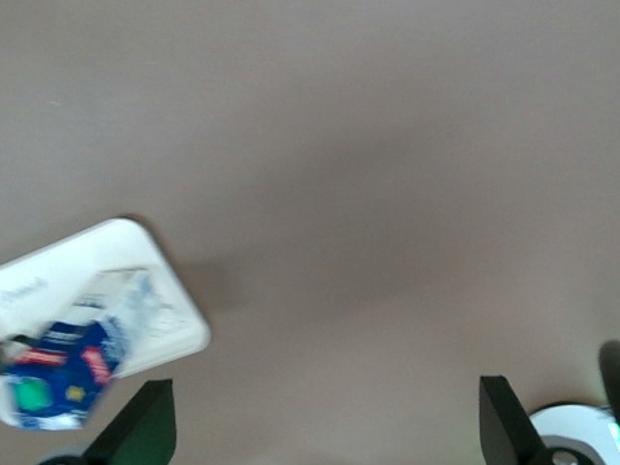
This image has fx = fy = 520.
Q: Before I do anything, I need to know how wide the tall blue milk carton at 56,378 is.
a) 5.6 cm b) 9.5 cm
A: b) 9.5 cm
Q: Work out how far the tall blue milk carton at 56,378 is from the camera's viewpoint.
a) 52.9 cm b) 20.3 cm c) 12.6 cm d) 32.8 cm
A: a) 52.9 cm
